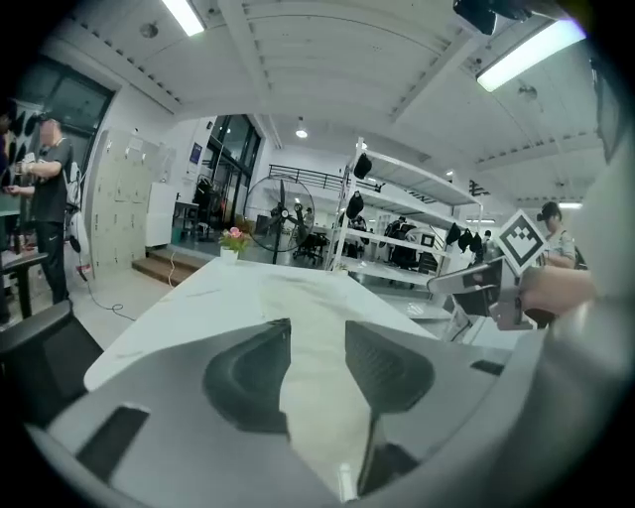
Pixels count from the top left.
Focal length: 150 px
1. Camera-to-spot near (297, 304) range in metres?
0.42
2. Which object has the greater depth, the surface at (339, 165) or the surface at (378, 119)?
surface at (339, 165)
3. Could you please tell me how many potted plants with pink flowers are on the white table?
One potted plant
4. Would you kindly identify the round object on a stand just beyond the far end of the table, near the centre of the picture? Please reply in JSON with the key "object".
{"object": "fan"}
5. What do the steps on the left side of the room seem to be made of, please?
The steps seem to be made of wood.
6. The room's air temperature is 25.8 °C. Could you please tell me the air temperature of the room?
The air temperature of the room is 25.8 °C.
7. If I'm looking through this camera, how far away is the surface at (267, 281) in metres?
0.53
